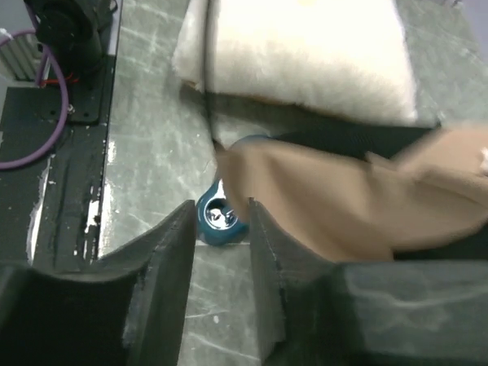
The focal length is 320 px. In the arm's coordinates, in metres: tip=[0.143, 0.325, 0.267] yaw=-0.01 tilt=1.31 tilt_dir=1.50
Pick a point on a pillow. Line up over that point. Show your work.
Pillow: at (314, 41)
Spot straight below the gripper: (187, 272)
Gap right in the picture: about 0.136 m
Gap up in the picture: about 0.270 m
Picture right, in the arm's axes = (cos(yaw), sin(yaw)) = (cos(-0.01), sin(-0.01)) = (1.000, -0.010)
Picture up, in the arm's axes = (-sin(yaw), cos(yaw)) = (0.010, 1.000)
Move = gap right * picture right + gap up * picture up = 0.136 * (1.000, -0.010) + 0.270 * (0.010, 1.000) = (0.139, 0.269) m
Target = tip + move = (0.143, 0.325) + (0.139, 0.269) = (0.282, 0.594) m
Distance to move = sqrt(0.139^2 + 0.269^2) = 0.303 m
Lined up before moving (within 0.02 m)? 0.303 >= 0.02, so no
